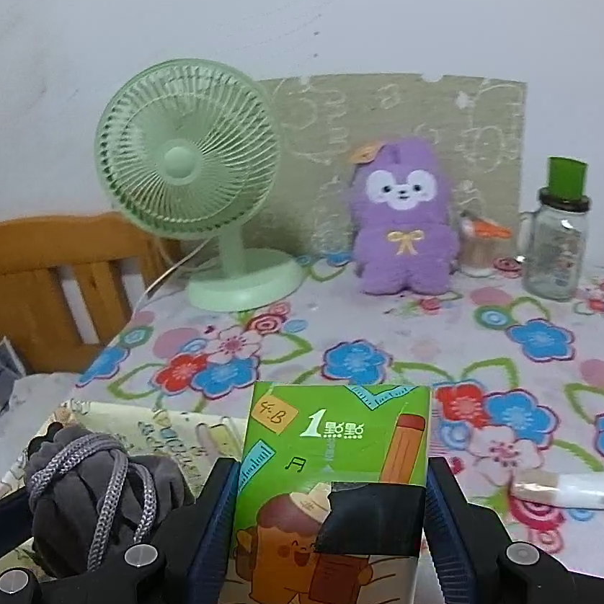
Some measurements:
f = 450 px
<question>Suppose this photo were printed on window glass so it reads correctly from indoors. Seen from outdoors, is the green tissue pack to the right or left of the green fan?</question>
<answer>Left.</answer>
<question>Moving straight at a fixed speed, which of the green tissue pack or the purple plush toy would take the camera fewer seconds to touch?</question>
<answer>The green tissue pack.</answer>
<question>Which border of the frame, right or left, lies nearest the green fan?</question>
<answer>Left.</answer>
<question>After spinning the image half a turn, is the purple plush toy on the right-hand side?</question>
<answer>No.</answer>
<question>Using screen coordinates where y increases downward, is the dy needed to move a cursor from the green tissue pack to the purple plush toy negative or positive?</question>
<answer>Negative.</answer>
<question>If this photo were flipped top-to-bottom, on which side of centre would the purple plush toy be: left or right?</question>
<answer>Right.</answer>
